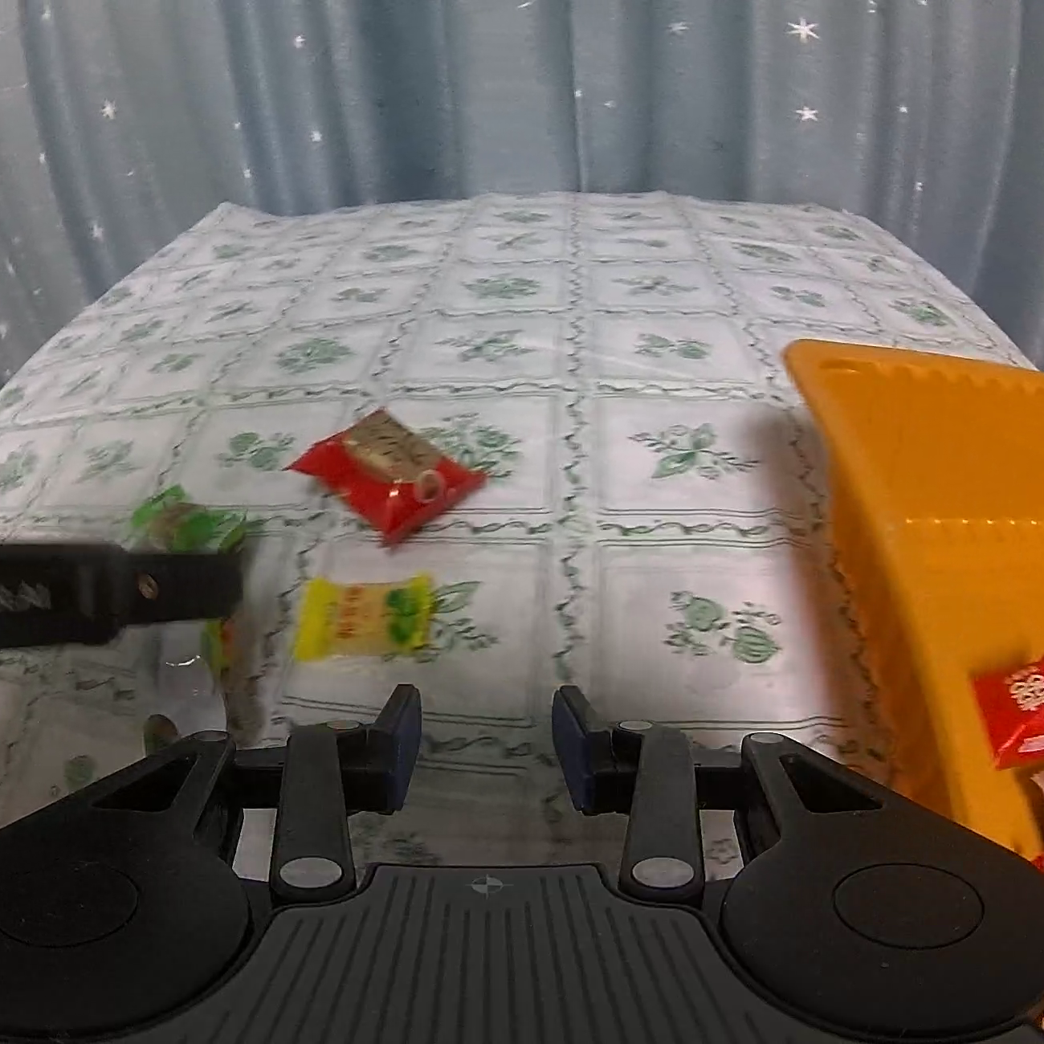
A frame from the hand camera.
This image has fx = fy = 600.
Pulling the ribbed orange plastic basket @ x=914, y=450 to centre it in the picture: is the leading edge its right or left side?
left
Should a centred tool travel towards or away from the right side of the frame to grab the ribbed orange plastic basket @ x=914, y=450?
towards
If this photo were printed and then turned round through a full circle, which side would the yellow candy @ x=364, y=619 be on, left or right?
left
